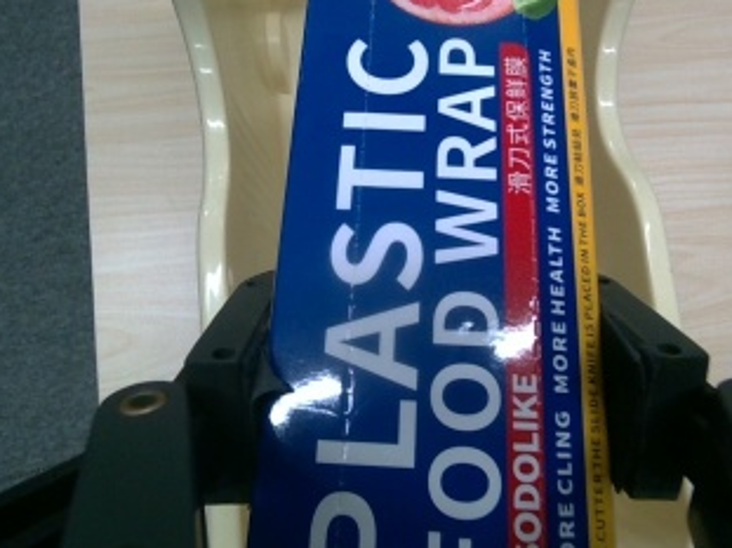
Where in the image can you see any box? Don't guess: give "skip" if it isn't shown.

x=429, y=262

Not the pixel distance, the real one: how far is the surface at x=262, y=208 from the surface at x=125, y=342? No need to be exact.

15 centimetres

